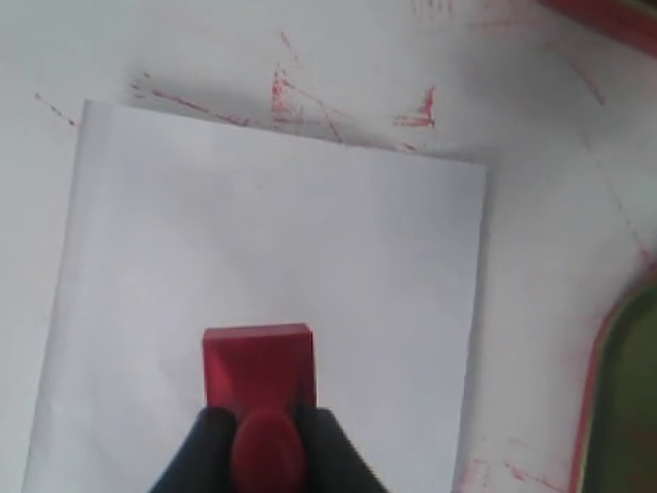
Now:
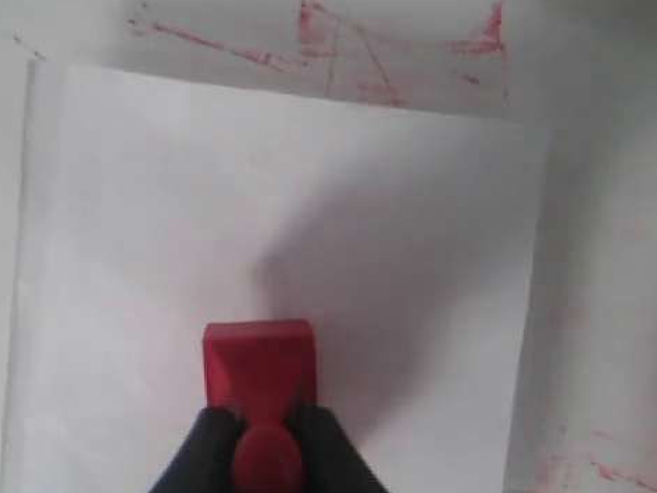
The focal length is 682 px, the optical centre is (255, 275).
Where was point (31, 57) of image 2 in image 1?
[48, 113]
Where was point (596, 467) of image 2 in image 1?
[509, 469]
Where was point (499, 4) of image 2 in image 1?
[431, 89]
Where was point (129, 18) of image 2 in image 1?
[133, 85]
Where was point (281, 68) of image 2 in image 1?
[256, 131]
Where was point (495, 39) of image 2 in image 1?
[427, 116]
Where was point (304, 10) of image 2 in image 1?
[276, 85]
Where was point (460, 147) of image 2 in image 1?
[400, 200]
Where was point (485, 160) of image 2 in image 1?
[420, 211]
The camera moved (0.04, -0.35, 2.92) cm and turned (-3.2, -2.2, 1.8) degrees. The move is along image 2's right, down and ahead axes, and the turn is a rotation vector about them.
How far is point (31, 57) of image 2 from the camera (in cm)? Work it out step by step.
Same point in image 1: (48, 113)
Lens distortion: small
Corrected for the turn = (48, 113) rotated by (3.2, 2.2, -1.8) degrees = (68, 80)
Shift in x = 68 - 31 = 37 px
Pixels from centre = 68 - 255 = -187 px
Depth = (focal length * move right - pixels from centre * move ahead) / shift = (682 * 0.04 - (-187) * 2.92) / 37 = (27.28 - (-546.04)) / 37 = 573.32 / 37 = 15.5 cm
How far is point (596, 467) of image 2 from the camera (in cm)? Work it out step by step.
Same point in image 1: (509, 469)
Lens distortion: small
Corrected for the turn = (509, 469) rotated by (3.2, 2.2, -1.8) degrees = (541, 423)
Shift in x = 541 - 596 = -55 px
Pixels from centre = 541 - 255 = 286 px
Depth = (focal length * move right - pixels from centre * move ahead) / shift = (682 * 0.04 - 286 * 2.92) / (-55) = (27.28 - 835.12) / (-55) = -807.84 / (-55) = 14.7 cm
